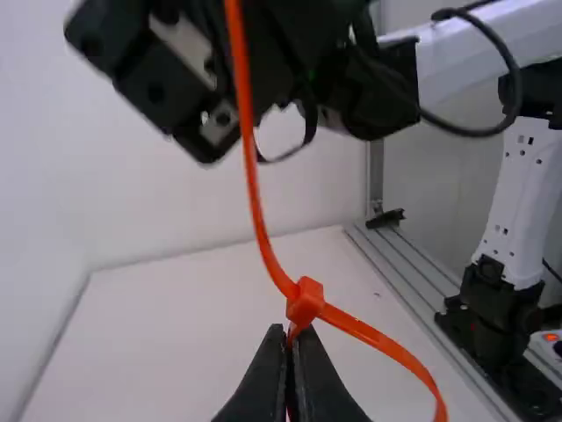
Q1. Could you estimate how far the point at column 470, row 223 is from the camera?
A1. Its depth is about 1141 millimeters.

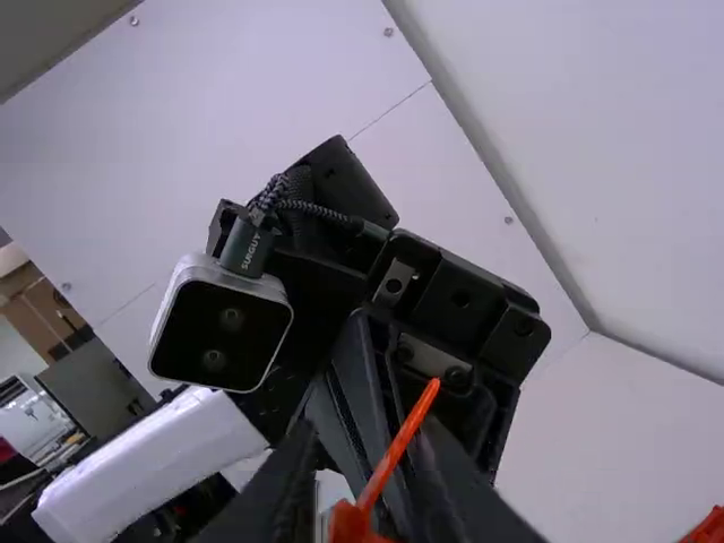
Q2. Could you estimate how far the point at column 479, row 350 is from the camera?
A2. Its depth is about 163 millimeters.

